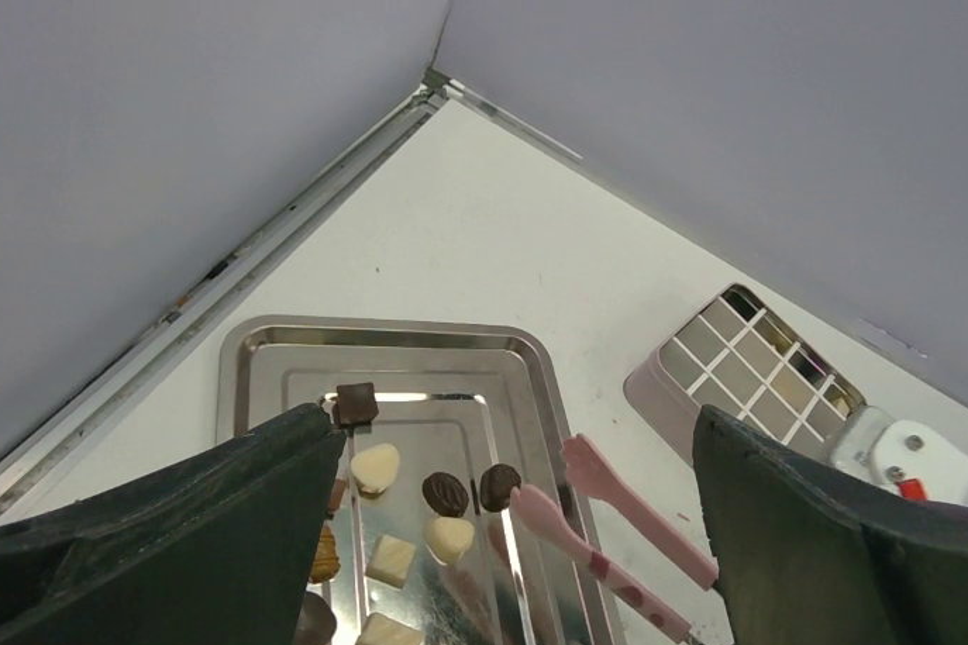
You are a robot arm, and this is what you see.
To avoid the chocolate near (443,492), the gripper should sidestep right.
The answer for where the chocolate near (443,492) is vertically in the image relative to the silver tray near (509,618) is up.
